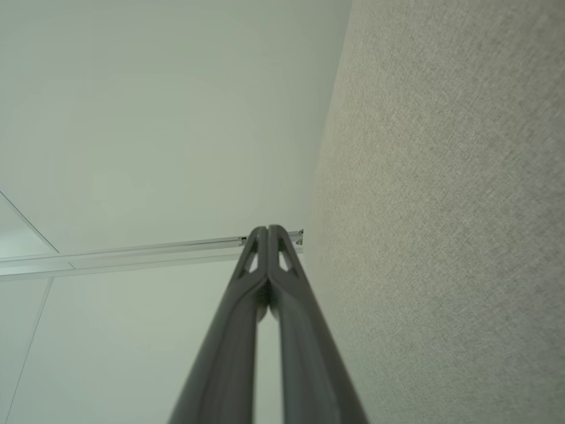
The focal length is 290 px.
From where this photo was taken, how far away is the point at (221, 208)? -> 109.6 centimetres
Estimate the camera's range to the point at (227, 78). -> 71.4 centimetres
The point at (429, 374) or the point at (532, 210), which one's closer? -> the point at (532, 210)
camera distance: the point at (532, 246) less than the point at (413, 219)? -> yes
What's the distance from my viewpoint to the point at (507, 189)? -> 16.2 centimetres
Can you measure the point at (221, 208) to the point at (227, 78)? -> 51.0 centimetres
